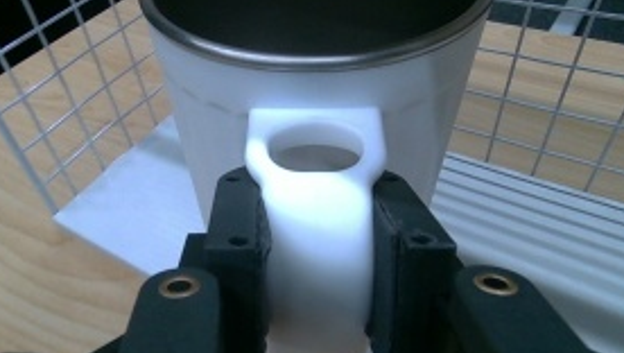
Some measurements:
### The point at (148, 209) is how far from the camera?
around 27.9 centimetres

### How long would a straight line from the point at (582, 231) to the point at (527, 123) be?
around 10.4 centimetres

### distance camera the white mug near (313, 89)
around 8.7 centimetres

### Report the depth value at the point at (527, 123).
around 33.6 centimetres

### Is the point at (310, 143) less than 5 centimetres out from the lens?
nope

